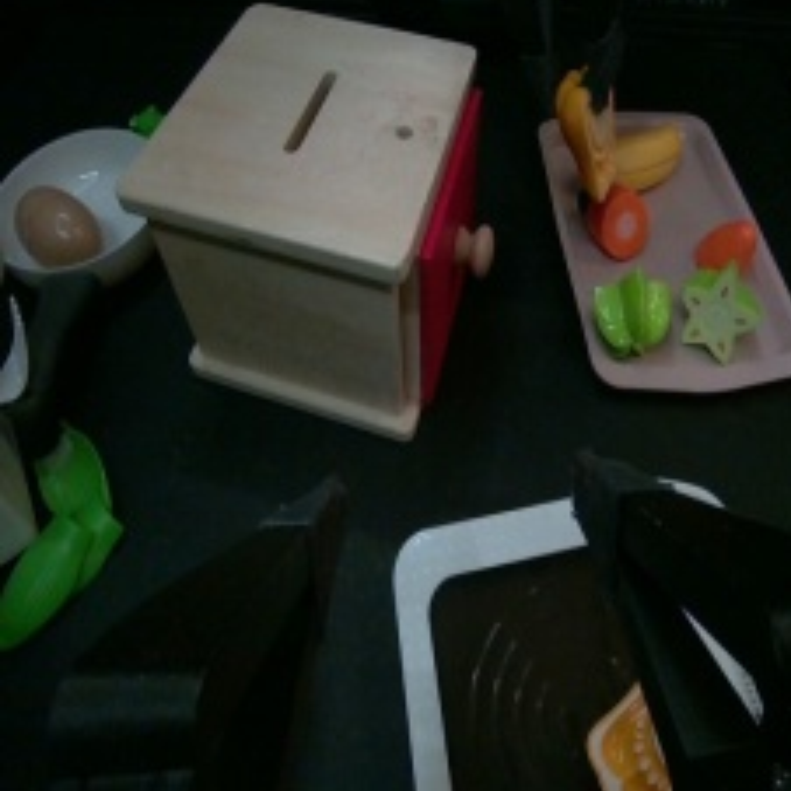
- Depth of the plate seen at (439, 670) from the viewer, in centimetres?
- 27.9cm.
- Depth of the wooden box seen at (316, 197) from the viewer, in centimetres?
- 26.9cm.
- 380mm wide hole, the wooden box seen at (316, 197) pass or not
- Yes.
